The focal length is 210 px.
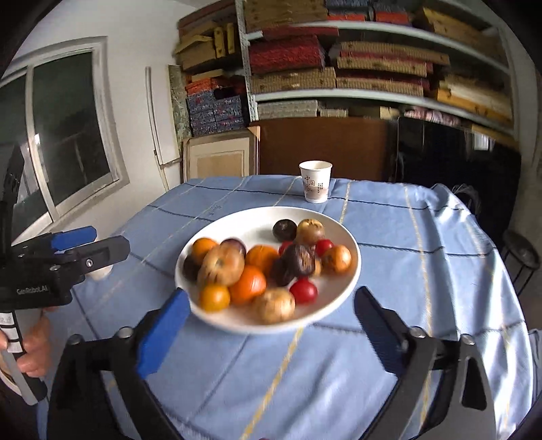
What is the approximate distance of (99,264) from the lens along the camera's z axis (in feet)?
0.34

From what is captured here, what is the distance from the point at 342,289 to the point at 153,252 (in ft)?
1.14

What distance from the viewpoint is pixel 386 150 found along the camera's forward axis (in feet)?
3.31

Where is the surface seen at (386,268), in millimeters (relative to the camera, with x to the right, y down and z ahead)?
(168, 56, 274)

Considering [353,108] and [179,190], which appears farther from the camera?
[353,108]

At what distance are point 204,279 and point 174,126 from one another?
162.0 cm

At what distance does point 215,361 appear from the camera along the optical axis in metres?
0.19

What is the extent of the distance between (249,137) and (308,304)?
1.26 meters

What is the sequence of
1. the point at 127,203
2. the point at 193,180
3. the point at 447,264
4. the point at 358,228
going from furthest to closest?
the point at 127,203
the point at 193,180
the point at 358,228
the point at 447,264

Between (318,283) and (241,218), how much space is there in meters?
0.19

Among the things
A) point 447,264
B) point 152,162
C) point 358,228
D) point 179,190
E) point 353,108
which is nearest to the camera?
point 447,264

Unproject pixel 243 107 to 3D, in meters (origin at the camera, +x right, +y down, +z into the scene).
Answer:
(-0.204, -0.879, 1.288)

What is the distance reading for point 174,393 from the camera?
0.15m

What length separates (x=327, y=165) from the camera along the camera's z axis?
1.483 feet

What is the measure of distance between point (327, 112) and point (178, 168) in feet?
3.96

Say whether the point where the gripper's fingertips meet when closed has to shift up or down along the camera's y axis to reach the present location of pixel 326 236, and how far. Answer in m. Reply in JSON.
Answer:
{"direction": "up", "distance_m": 0.028}

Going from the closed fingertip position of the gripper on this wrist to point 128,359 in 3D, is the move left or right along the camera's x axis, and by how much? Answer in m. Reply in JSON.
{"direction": "left", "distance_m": 0.053}

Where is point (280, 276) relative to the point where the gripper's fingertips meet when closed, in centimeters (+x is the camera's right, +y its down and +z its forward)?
(0.8, 1.6, 11.1)

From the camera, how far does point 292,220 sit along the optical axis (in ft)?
1.23

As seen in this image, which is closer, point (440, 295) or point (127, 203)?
point (440, 295)

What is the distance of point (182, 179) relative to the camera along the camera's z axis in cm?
160.2

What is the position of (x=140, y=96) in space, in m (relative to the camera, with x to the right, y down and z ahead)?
(-0.933, -0.949, 1.024)

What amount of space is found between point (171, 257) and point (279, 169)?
3.609 feet

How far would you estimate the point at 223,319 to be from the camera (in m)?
0.20

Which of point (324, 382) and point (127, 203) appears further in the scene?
point (127, 203)

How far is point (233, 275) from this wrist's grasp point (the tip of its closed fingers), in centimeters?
9.4

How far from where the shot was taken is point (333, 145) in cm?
113.2
